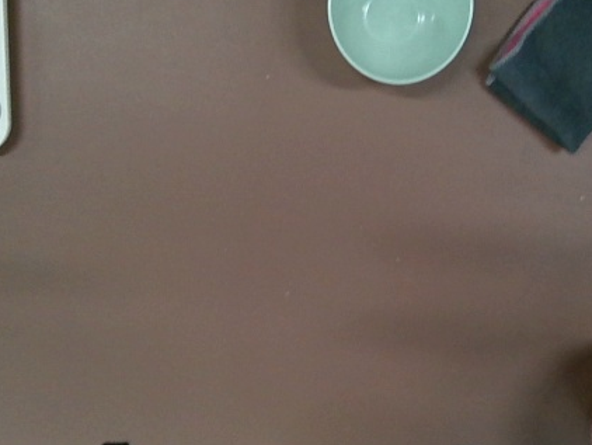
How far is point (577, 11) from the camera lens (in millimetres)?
482

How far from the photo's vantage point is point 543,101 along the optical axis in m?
0.496

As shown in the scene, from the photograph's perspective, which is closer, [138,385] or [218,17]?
[218,17]

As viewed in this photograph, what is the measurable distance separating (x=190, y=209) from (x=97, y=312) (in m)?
0.148

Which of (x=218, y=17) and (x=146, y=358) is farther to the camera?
(x=146, y=358)

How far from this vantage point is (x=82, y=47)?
1.691 ft

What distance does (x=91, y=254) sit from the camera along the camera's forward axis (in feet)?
1.822

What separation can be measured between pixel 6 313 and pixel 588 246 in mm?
606

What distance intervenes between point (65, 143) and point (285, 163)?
0.685 ft

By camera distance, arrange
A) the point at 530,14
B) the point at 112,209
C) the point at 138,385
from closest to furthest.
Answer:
the point at 530,14 < the point at 112,209 < the point at 138,385

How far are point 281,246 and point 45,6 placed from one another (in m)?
0.302

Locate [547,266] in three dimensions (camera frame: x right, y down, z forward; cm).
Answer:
(26.3, 4.5, 54.8)

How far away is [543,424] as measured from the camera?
58.7 cm

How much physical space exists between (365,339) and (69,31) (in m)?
0.408

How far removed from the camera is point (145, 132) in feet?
1.738

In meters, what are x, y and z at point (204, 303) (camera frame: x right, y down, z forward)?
(-0.094, 0.084, 0.564)

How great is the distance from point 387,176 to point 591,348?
299mm

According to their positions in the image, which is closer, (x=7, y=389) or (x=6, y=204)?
(x=6, y=204)

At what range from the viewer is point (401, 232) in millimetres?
544

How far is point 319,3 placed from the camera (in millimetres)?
503

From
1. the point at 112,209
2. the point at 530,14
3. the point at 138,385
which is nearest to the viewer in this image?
the point at 530,14

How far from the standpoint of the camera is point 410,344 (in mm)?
569

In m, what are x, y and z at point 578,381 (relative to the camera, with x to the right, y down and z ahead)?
(0.316, 0.177, 0.575)
